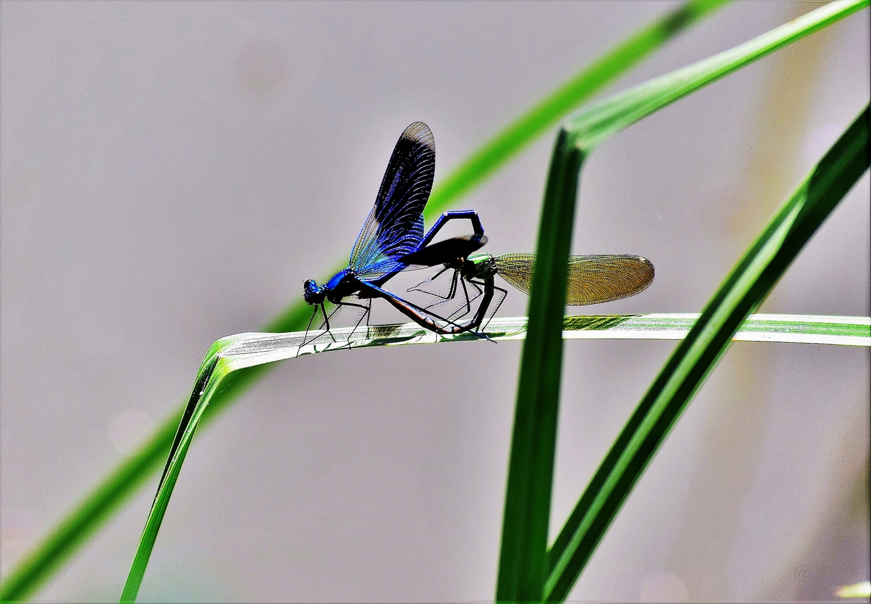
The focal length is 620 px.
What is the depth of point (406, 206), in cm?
11.6
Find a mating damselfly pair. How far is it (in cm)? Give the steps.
Position in the image: (457, 255)
Endpoints: (355, 242), (645, 287)
Apparent span = sqrt((645 - 355)^2 + (287 - 242)^2) = 293 px
Real span: about 5.6 cm
Depth = focal length * real span / apparent span = 620 * 5.6 / 293 = 11.8 cm
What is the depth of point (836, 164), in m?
0.07
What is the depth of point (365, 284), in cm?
12.1
